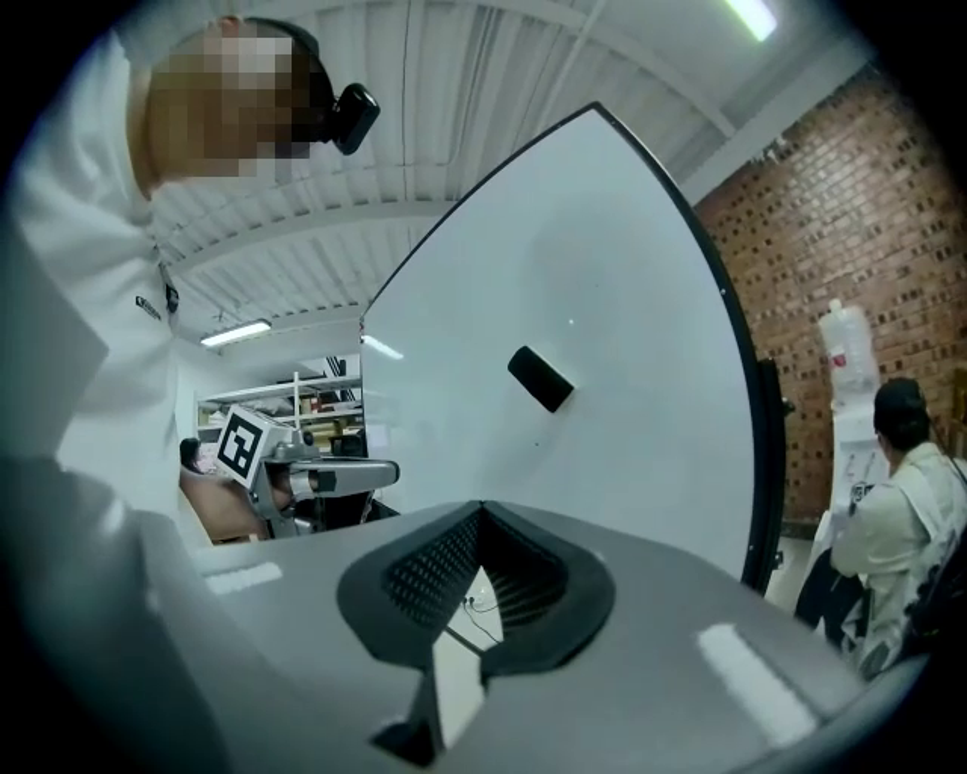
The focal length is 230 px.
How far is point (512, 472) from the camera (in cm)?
41.4
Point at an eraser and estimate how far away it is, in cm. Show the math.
Position in the image: (540, 377)
Edge pixels: (512, 354), (564, 401)
Apparent size = sqrt((564 - 512)^2 + (401 - 354)^2) = 70 px
Physical size: about 12.6 cm
Depth = focal length * physical size / apparent size = 230 * 12.6 / 70 = 41.4 cm
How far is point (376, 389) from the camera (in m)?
0.839
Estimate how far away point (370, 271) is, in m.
2.229
